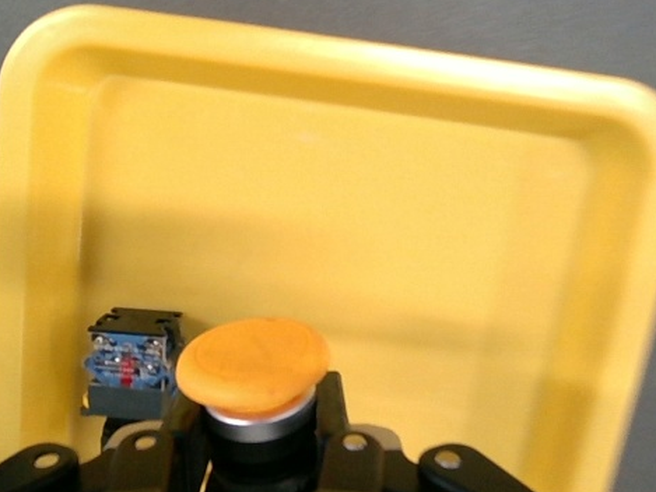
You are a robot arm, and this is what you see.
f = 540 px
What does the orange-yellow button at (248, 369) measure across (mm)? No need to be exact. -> 37
